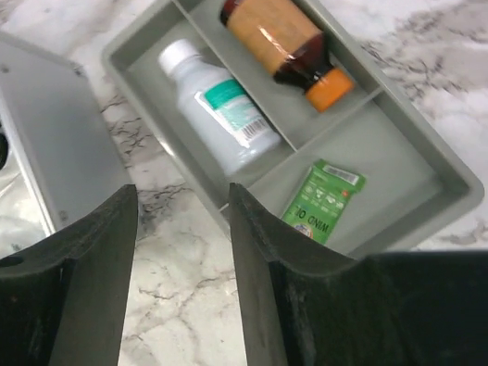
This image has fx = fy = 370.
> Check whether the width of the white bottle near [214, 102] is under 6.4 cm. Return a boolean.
true
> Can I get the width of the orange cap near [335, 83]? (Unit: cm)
1.7
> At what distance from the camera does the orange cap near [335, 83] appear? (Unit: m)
0.230
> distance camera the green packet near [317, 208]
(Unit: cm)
24.2
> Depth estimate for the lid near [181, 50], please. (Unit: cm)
25.4
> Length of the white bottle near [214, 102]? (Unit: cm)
9.8
